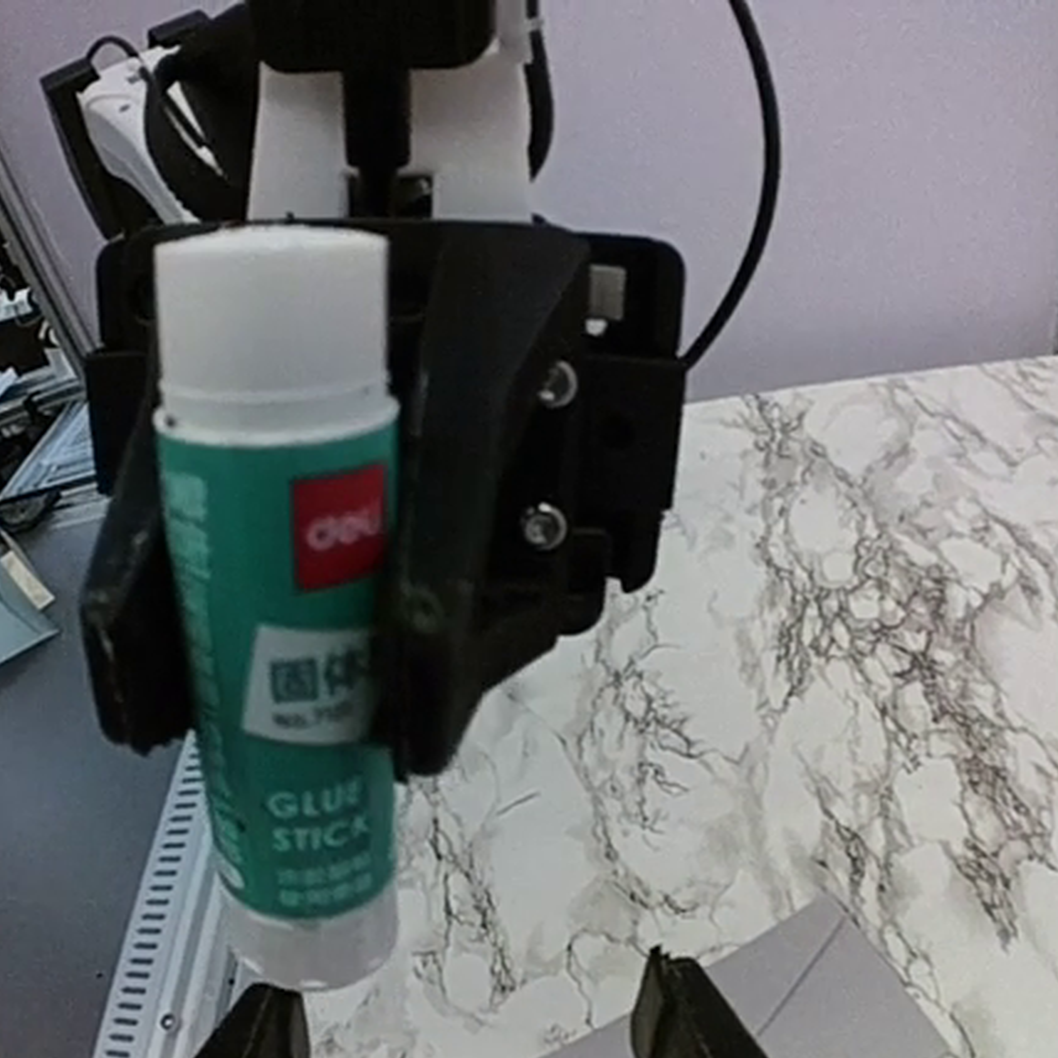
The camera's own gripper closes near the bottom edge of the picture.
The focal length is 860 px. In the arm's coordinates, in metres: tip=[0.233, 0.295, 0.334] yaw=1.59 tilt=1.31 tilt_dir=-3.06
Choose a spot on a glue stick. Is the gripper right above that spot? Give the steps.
Glue stick: pixel (278, 409)
Going straight down, the gripper lands: below the picture
Gap right in the picture ≈ 0.004 m
Gap up in the picture ≈ 0.017 m
Picture right, in the arm's axes = (cos(yaw), sin(yaw)) = (cos(1.59), sin(1.59)) = (-0.019, 1.000)
Picture up, in the arm's axes = (-sin(yaw), cos(yaw)) = (-1.000, -0.019)
Move = gap right * picture right + gap up * picture up = 0.004 * (-0.019, 1.000) + 0.017 * (-1.000, -0.019) = (-0.017, 0.004) m
New position = tip + move = (0.233, 0.295) + (-0.017, 0.004) = (0.216, 0.299) m
Length of the move = sqrt((-0.017)^2 + 0.004^2) = 0.017 m
Lined up (within 0.02 m)? 0.017 < 0.02, so yes
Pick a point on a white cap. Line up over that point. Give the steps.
White cap: pixel (273, 310)
Going straight down, the gripper lands: below the picture
Gap right in the picture ≈ 0.005 m
Gap up in the picture ≈ 0.019 m
Picture right, in the arm's axes = (cos(yaw), sin(yaw)) = (cos(1.59), sin(1.59)) = (-0.019, 1.000)
Picture up, in the arm's axes = (-sin(yaw), cos(yaw)) = (-1.000, -0.019)
Move = gap right * picture right + gap up * picture up = 0.005 * (-0.019, 1.000) + 0.019 * (-1.000, -0.019) = (-0.019, 0.005) m
New position = tip + move = (0.233, 0.295) + (-0.019, 0.005) = (0.214, 0.300) m
Length of the move = sqrt((-0.019)^2 + 0.005^2) = 0.01965 m
Lined up to begin with (within 0.02 m)? 0.01965 < 0.02, so yes
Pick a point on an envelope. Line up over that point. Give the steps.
Envelope: pixel (839, 1024)
Going straight down, the gripper lands: below the picture
Gap right in the picture ≈ 0.119 m
Gap up in the picture ≈ 0.084 m
Picture right, in the arm's axes = (cos(yaw), sin(yaw)) = (cos(1.59), sin(1.59)) = (-0.019, 1.000)
Picture up, in the arm's axes = (-sin(yaw), cos(yaw)) = (-1.000, -0.019)
Move = gap right * picture right + gap up * picture up = 0.119 * (-0.019, 1.000) + 0.084 * (-1.000, -0.019) = (-0.086, 0.117) m
New position = tip + move = (0.233, 0.295) + (-0.086, 0.117) = (0.147, 0.412) m
Length of the move = sqrt((-0.086)^2 + 0.117^2) = 0.145 m
Lined up to begin with (within 0.02 m)? 0.145 >= 0.02, so no
